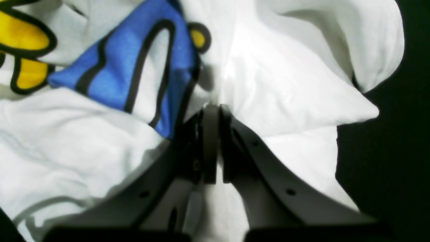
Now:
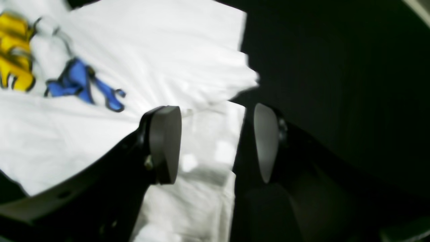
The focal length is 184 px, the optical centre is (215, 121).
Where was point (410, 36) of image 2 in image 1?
out of view
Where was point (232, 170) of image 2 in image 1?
hidden
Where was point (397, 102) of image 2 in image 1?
out of view
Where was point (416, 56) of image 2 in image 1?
out of view
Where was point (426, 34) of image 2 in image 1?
out of view
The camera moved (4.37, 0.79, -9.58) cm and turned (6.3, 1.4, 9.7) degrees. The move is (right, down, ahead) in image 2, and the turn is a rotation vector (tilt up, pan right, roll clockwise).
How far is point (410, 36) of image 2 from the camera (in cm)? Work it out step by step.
Match in image 1: out of view, so can't triangulate
Depth ≈ 33.1 cm
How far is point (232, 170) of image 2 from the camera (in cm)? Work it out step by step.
Match in image 1: hidden, so can't triangulate
Depth ≈ 21.1 cm
